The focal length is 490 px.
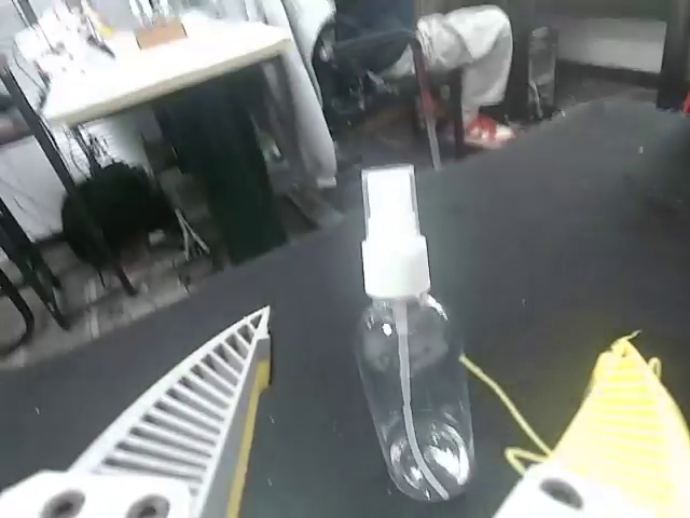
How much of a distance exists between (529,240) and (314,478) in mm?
252

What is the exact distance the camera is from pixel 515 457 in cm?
24.3

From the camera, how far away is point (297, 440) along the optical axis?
0.915ft

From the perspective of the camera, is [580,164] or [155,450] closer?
[155,450]

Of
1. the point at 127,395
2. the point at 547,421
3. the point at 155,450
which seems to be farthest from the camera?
the point at 127,395

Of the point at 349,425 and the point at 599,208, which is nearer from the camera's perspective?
the point at 349,425

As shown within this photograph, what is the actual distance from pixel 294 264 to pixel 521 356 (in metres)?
0.222

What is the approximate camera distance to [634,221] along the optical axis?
378 millimetres

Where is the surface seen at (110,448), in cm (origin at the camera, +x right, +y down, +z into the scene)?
(-3.7, 3.3, 8.3)

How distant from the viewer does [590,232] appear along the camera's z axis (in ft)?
1.253

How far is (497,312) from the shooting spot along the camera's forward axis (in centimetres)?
33.2

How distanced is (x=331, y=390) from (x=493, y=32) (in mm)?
1720

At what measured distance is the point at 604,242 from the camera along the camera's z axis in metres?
0.366

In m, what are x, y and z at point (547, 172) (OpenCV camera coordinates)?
(0.213, -0.081, 0.489)

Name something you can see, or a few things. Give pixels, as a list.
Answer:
- capped bottle (414,399)

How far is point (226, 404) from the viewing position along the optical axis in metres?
0.100

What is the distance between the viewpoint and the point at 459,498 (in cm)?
23.3

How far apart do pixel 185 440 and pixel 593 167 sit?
0.486 meters
